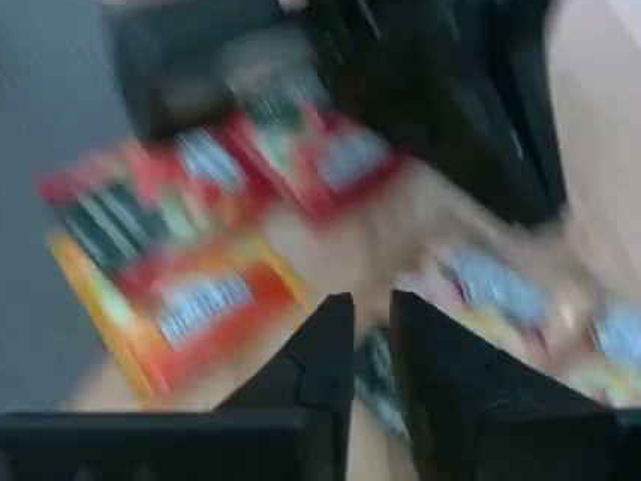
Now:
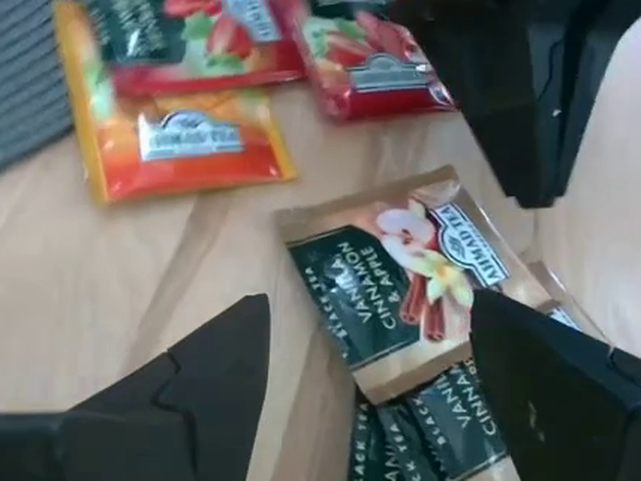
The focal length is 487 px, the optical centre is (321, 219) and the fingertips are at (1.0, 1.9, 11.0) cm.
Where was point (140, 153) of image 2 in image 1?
[168, 345]
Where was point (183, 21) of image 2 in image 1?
[158, 206]
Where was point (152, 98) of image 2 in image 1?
[159, 287]
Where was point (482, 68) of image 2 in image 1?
[429, 129]
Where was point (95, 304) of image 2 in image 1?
out of view
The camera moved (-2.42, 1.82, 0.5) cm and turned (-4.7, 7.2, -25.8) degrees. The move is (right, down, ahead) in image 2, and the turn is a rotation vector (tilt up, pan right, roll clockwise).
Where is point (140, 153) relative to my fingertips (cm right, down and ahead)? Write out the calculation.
In image 1: (168, 345)
Lens distortion: small
With the camera's turn undone = (168, 345) rotated by (4.7, -7.2, 25.8) degrees = (69, 214)
Shift in x = 69 − 140 = -71 px
Pixels from centre = 69 − 321 = -252 px
Depth = (focal length × move right − pixels from centre × move ahead) / shift = (487 × (-2.42) − (-252) × 0.5) / (-71) = (-1178.54 − (-126)) / (-71) = -1052.54 / (-71) = 14.8 cm
Right of the camera = (x − centre x) × depth / focal length = (140 − 321) × 14.8 / 487 = -5.5 cm
Down from the camera = (y − centre y) × depth / focal length = (153 − 219) × 14.8 / 487 = -2.0 cm
From the fingertips = (right, down, depth) − fingertips = (-5.5, -2.0, 14.8) − (1.0, 1.9, 11.0) = (-6.5, -3.9, 3.8) cm
Between the fingers? no
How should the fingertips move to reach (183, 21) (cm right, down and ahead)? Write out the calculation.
In image 1: (158, 206)
Lens distortion: small
With the camera's turn undone = (158, 206) rotated by (4.7, -7.2, 25.8) degrees = (119, 77)
Shift in x = 119 − 183 = -64 px
Pixels from centre = 119 − 321 = -202 px
Depth = (focal length × move right − pixels from centre × move ahead) / shift = (487 × (-2.42) − (-202) × 0.5) / (-64) = (-1178.54 − (-101)) / (-64) = -1077.54 / (-64) = 16.8 cm
Right of the camera = (x − centre x) × depth / focal length = (183 − 321) × 16.8 / 487 = -4.8 cm
Down from the camera = (y − centre y) × depth / focal length = (21 − 219) × 16.8 / 487 = -6.8 cm
From the fingertips = (right, down, depth) − fingertips = (-4.8, -6.8, 16.8) − (1.0, 1.9, 11.0) = (-5.8, -8.7, 5.8) cm
Between the fingers? no
